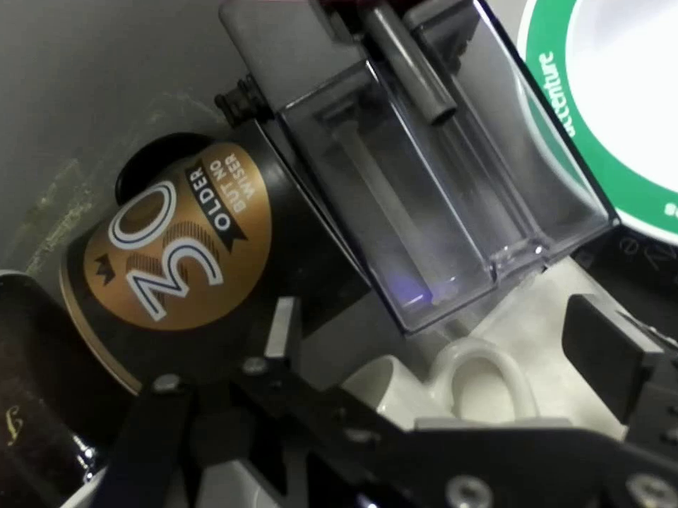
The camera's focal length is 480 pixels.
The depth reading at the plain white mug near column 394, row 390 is 7 inches.
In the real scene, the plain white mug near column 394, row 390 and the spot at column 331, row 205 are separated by 3 inches, point to point.
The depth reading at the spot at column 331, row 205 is 7 inches.
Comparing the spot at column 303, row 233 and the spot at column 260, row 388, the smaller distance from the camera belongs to the spot at column 260, row 388.
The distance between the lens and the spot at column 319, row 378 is 10 inches.
